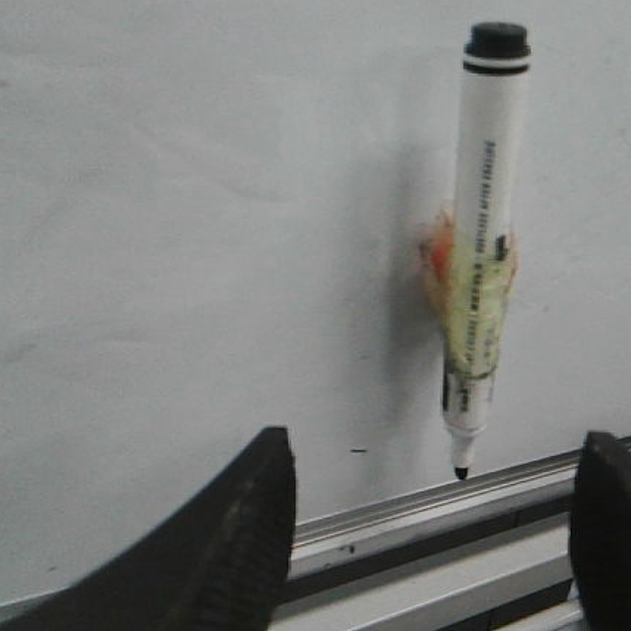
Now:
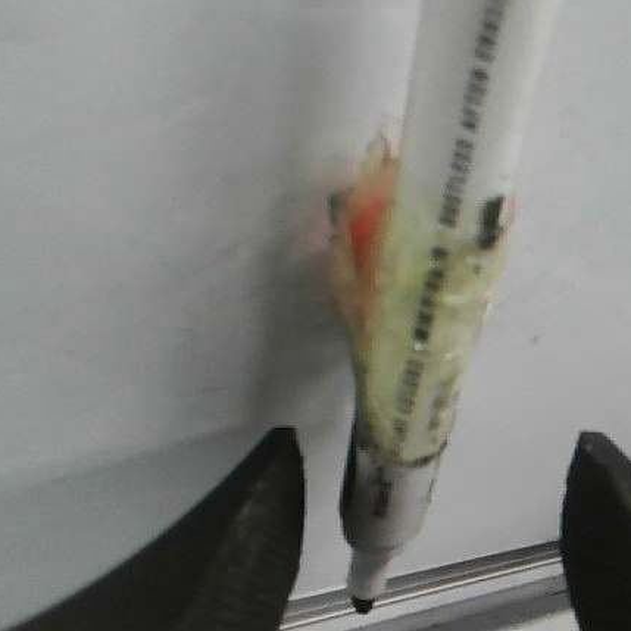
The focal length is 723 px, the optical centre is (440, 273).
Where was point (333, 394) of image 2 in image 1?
[431, 354]
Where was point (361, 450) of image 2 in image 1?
[450, 374]
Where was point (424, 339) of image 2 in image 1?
[475, 309]
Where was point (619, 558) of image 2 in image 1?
on the gripper
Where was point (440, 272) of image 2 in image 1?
[479, 275]
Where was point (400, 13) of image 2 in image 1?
[443, 150]
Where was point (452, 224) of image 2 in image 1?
[482, 251]
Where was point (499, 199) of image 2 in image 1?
[503, 237]
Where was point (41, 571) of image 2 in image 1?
hidden
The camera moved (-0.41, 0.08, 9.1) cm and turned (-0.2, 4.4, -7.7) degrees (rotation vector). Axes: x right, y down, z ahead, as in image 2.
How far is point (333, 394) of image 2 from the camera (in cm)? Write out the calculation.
In image 1: (431, 354)
Lens distortion: small
Without the rotation = (431, 354) rotated by (0.2, -4.4, 7.7) degrees = (365, 346)
Disparity in y = 346 − 394 = -48 px
Pixels from centre = 346 − 273 = 73 px
Depth = (focal length × move down − pixels from centre × move ahead) / disparity = (723 × 0.08 − 73 × 9.1) / (-48) = (57.84 − 664.3) / (-48) = -606.46 / (-48) = 12.6 cm
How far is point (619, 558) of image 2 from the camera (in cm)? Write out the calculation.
In image 1: it moves with the camera, so can't triangulate
Depth by eye ≈ 8.8 cm
